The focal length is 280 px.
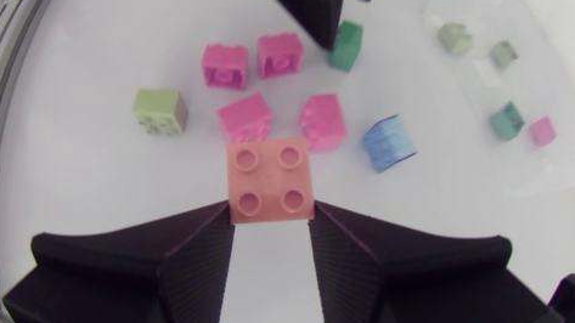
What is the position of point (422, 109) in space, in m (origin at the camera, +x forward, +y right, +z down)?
(0.226, 0.123, -0.044)

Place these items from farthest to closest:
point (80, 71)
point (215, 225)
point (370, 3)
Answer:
point (370, 3) → point (80, 71) → point (215, 225)

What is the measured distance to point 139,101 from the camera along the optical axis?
163 mm

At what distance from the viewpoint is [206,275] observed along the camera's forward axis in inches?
2.78

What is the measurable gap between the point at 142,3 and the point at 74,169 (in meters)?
0.186

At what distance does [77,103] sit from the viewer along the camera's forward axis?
18.8cm

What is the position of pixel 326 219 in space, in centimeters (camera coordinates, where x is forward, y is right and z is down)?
(8.3, 1.2, 1.8)

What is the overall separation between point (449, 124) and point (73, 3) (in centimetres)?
44.5

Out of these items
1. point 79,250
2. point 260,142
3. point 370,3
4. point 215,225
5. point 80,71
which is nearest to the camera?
point 79,250

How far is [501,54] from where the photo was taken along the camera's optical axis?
0.573 feet

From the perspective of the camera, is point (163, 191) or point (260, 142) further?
point (163, 191)

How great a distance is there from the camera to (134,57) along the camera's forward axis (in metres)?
0.208

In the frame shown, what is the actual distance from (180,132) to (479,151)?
26.6cm

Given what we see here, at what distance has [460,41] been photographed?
0.228 meters

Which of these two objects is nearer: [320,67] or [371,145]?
[371,145]

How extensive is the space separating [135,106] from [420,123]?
8.88 inches

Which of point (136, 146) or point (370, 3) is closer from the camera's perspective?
point (136, 146)

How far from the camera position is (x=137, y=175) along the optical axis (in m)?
0.180

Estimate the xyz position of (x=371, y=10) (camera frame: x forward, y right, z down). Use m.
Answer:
(0.260, 0.094, -0.163)

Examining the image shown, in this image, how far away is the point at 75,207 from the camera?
6.49 inches

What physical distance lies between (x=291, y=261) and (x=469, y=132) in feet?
0.666

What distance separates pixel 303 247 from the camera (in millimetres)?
180

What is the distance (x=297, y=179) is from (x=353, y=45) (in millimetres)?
147
